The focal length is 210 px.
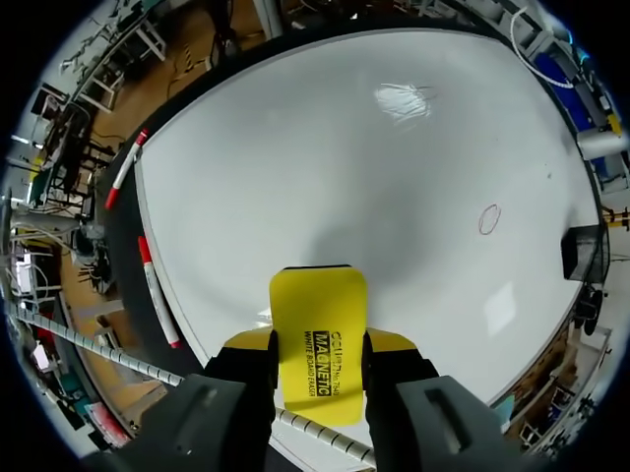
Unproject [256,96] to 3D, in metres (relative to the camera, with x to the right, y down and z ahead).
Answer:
(-0.074, -0.167, 0.191)

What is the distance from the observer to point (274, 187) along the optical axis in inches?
7.24

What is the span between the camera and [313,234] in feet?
0.589

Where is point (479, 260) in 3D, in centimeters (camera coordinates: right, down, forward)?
(16.5, 2.0, 16.7)

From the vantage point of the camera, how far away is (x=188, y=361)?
18.5 centimetres

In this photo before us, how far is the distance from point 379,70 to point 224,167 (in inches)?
8.52

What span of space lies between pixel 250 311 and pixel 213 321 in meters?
0.048

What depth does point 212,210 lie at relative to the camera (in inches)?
7.37

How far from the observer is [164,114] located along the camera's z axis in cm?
20.6

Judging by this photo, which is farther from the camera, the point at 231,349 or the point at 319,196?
the point at 319,196

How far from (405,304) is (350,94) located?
221 millimetres

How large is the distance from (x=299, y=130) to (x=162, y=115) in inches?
9.43

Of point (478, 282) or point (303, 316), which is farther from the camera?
point (478, 282)

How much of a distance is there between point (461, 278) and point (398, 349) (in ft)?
0.459

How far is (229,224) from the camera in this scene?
185 millimetres

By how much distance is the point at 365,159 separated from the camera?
0.179m

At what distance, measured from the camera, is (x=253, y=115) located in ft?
0.621

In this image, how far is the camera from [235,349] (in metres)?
0.074

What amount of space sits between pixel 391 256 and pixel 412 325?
7.1cm

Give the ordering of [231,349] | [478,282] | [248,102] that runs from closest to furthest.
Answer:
[231,349] → [478,282] → [248,102]

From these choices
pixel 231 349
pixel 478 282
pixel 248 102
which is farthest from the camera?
pixel 248 102

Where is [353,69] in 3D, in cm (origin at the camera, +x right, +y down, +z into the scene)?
(4.1, -20.7, 18.4)
